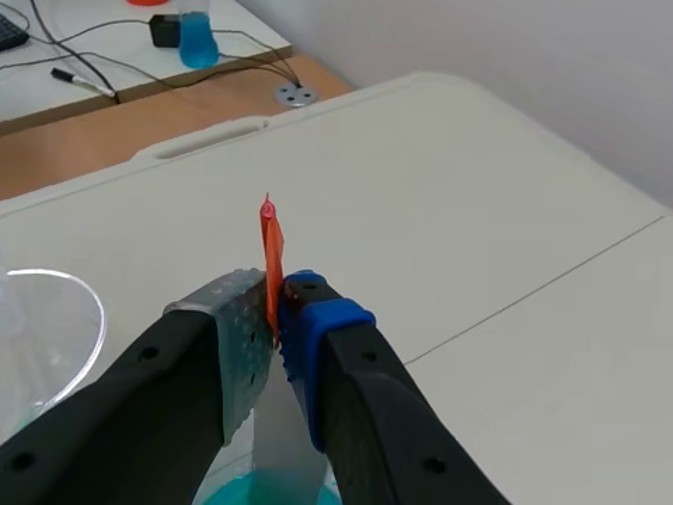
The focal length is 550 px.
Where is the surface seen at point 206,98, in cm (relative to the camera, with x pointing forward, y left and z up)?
(90.4, 21.2, 25.0)

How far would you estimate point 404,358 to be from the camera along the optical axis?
13.05 inches

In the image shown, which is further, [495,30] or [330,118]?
[495,30]

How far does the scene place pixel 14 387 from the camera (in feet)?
0.993

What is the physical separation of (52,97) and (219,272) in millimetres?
670

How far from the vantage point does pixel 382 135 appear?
488 millimetres

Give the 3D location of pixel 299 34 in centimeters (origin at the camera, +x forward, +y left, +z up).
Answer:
(103.1, 6.9, 40.2)

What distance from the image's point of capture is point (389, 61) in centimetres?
85.5

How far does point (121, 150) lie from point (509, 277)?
62.3 centimetres

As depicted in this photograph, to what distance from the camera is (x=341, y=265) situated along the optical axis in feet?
1.251

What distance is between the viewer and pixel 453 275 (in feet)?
1.248

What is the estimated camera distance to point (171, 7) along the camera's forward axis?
109.8 centimetres

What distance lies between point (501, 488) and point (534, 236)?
19.9cm

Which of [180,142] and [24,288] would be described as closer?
[24,288]

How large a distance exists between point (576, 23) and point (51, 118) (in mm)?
744

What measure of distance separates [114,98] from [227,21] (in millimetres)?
309

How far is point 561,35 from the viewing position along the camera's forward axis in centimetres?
60.5

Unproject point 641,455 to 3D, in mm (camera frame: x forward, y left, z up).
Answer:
(296, -168, -112)

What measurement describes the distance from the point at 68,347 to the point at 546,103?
1.897 feet

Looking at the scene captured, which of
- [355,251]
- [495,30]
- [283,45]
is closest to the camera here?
[355,251]

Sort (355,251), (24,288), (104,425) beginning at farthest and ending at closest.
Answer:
(355,251)
(24,288)
(104,425)

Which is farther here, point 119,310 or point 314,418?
point 119,310

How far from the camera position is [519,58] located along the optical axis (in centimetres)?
66.0
